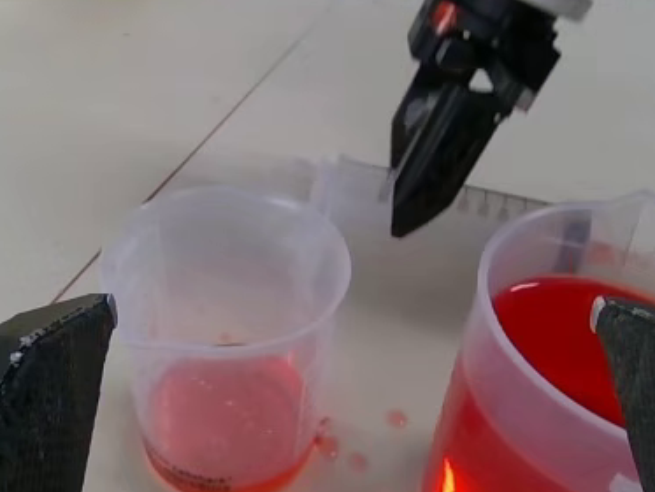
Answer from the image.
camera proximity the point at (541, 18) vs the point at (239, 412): point at (239, 412)
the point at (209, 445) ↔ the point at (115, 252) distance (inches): 3
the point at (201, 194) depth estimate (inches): 9
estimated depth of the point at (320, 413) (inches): 10
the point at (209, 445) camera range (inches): 8
